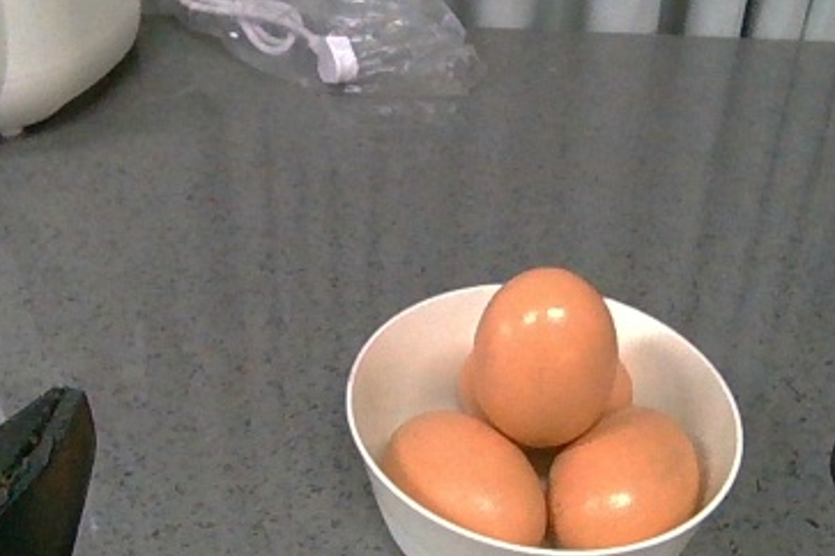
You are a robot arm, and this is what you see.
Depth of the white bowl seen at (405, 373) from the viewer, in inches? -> 12.4 inches
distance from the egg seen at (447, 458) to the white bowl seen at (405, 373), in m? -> 0.052 metres
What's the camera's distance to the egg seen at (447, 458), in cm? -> 26.6 centimetres
